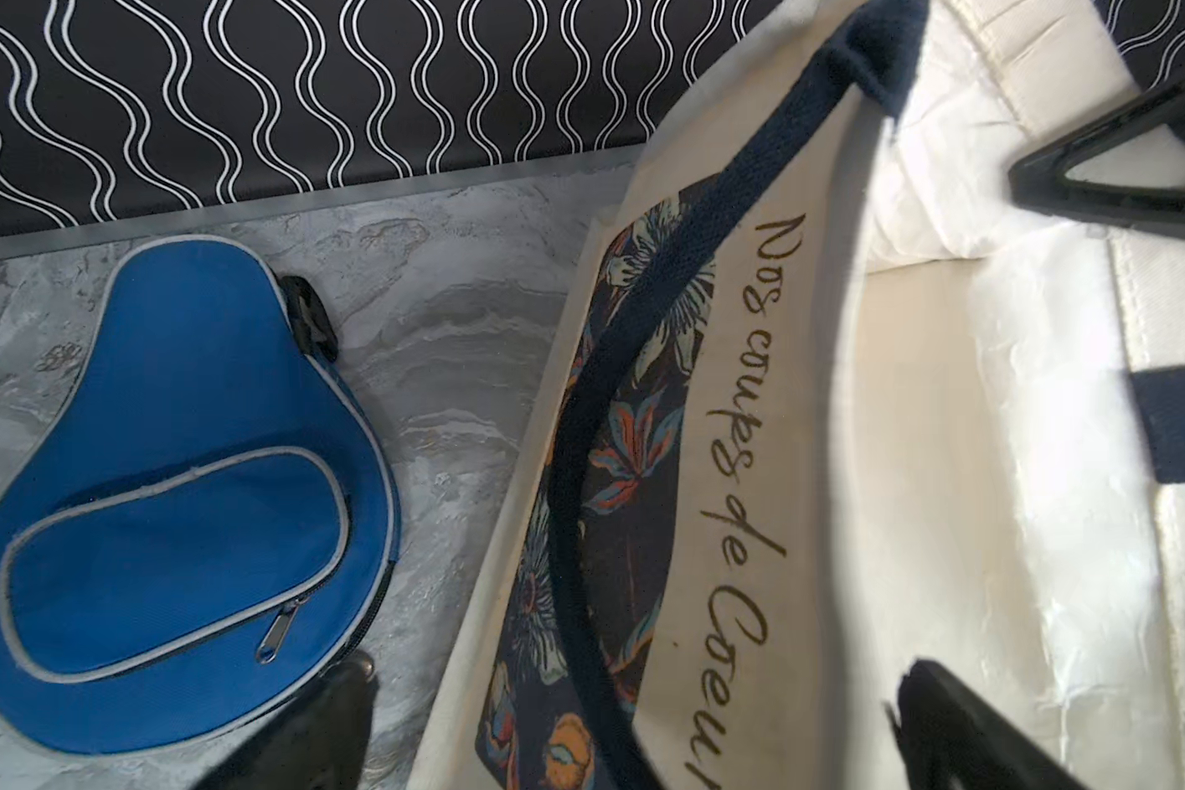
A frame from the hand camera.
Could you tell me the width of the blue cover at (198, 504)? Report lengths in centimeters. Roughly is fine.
~20 cm
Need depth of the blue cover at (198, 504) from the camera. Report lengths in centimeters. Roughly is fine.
~30 cm
